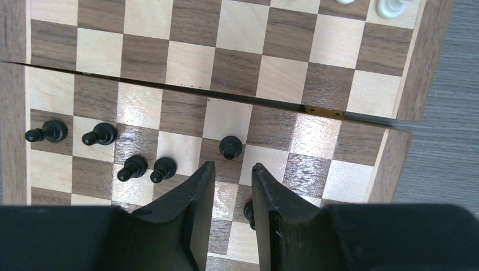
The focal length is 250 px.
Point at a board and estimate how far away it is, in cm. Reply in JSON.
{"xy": [312, 53], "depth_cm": 15.7}
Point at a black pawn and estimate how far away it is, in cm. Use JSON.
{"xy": [53, 131], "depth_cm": 16.3}
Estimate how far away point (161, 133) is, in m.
0.170
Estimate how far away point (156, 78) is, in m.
0.162
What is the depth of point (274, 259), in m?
0.063
